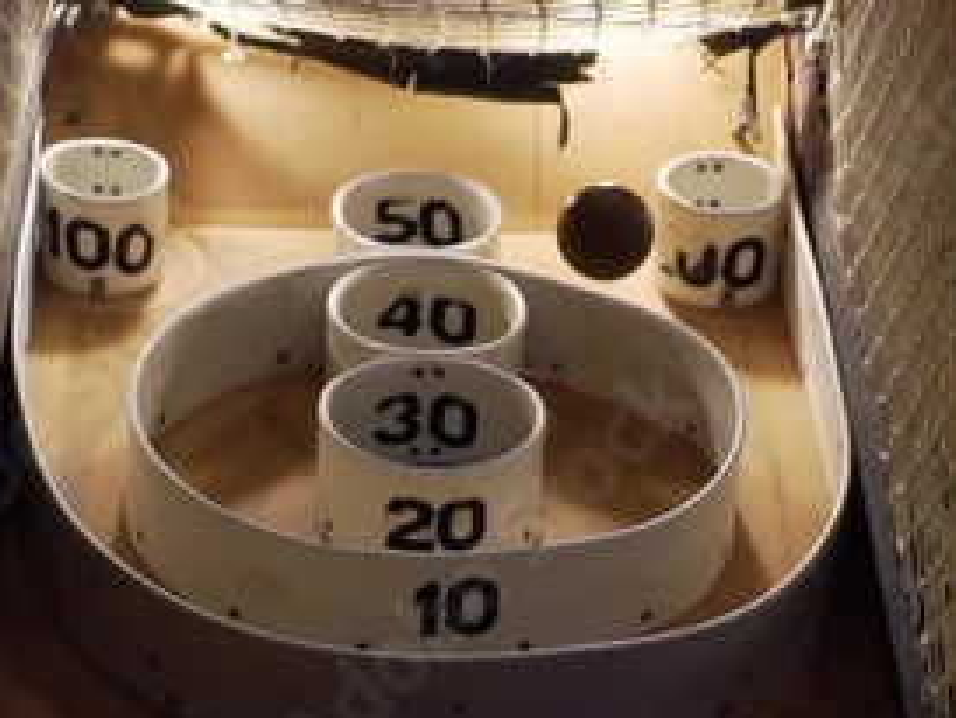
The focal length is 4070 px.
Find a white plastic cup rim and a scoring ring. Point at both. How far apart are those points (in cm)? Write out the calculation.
White plastic cup rim: at (456, 373), depth ≈ 309.3 cm
Scoring ring: at (425, 579), depth ≈ 289.5 cm
Gap across the image ≈ 15.4 cm
Depth gap = 309.3 − 289.5 = 19.8 cm
Distance = √(gap across the image² + depth gap²) = √(15.4² + 19.8²) = 25.1 cm
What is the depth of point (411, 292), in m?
3.250
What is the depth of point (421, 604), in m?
2.905
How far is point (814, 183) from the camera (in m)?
3.377
